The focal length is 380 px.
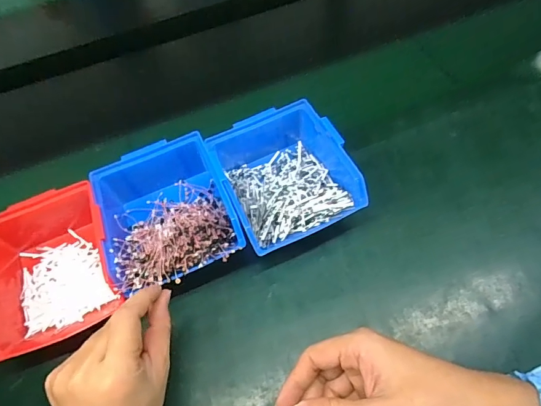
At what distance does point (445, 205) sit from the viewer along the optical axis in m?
0.410

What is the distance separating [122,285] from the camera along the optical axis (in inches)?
13.27

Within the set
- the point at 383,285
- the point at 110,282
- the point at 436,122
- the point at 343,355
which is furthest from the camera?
the point at 436,122

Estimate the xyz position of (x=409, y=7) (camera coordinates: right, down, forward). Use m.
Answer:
(0.321, -0.450, 0.880)

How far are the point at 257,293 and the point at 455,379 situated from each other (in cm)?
18.6

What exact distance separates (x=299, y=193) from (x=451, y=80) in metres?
0.262

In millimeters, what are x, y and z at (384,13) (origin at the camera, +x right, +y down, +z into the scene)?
(274, -454, 918)

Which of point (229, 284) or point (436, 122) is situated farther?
point (436, 122)

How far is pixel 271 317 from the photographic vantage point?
0.367 metres

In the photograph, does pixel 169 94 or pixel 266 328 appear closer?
pixel 266 328

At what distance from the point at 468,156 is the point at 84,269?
17.15 inches

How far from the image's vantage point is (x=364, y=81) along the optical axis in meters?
0.505

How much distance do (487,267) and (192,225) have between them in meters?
0.290

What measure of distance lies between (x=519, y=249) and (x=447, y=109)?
0.616ft

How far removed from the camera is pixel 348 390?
310 millimetres

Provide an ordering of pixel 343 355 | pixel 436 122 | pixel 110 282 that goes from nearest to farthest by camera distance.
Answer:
pixel 343 355 < pixel 110 282 < pixel 436 122

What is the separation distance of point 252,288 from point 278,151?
0.550 feet

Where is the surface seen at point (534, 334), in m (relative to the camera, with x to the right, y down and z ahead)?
(0.232, 0.116, 0.336)

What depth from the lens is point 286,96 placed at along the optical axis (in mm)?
538

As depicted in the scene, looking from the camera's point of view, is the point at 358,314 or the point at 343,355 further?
the point at 358,314

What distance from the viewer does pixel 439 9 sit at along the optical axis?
33.40 inches

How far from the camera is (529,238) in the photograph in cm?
38.2

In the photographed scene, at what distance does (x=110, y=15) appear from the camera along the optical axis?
84.8 cm
